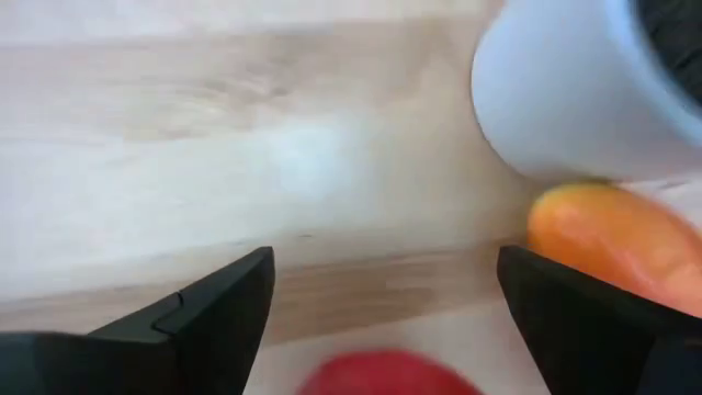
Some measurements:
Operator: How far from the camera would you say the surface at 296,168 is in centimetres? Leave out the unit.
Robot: 14.8
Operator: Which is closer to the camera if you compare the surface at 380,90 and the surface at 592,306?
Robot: surface at 592,306
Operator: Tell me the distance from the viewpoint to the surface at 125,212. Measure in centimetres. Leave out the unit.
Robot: 13.8
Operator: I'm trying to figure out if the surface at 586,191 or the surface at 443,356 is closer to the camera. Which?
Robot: surface at 586,191
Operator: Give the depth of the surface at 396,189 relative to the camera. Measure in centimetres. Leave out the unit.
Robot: 15.3
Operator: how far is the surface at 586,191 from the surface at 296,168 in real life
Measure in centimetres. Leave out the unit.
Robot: 11.1
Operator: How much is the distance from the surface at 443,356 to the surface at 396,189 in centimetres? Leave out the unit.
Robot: 7.4
